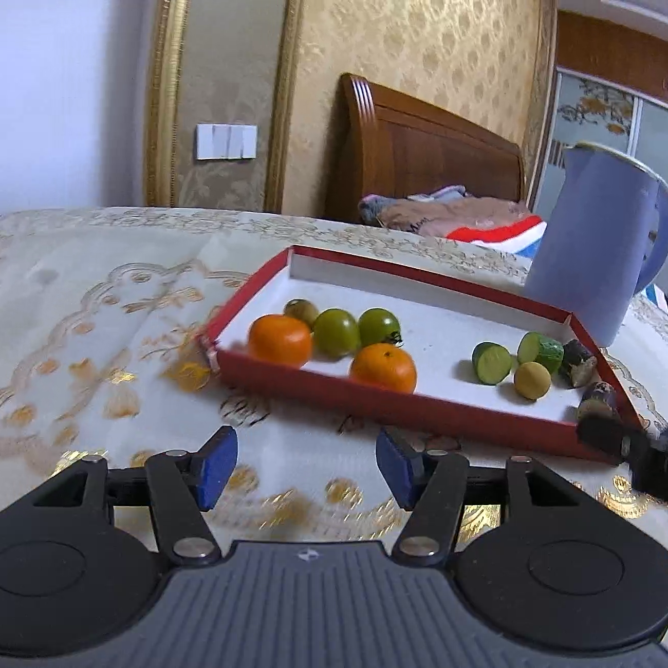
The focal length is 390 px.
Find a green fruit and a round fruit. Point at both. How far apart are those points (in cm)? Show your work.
Green fruit: pixel (335, 326), depth ≈ 27.4 cm
Round fruit: pixel (383, 365), depth ≈ 23.2 cm
Offset across the image ≈ 3.7 cm
Depth offset = 27.4 − 23.2 = 4.2 cm
Distance = √(offset across the image² + depth offset²) = √(3.7² + 4.2²) = 5.6 cm
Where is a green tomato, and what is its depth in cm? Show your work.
Position in the image: (377, 323)
Opposite edges: (358, 327), (400, 326)
Size in the image = √((400 − 358)² + (327 − 326)²) = 42 px
True size ≈ 3.2 cm
Distance from the camera = focal length × true size ÷ size in the image = 390 × 3.2 ÷ 42 = 29.7 cm
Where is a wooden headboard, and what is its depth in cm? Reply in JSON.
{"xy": [403, 147], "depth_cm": 123.7}
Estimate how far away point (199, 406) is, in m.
0.23
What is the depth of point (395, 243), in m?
0.56
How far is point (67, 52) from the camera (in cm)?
54.1
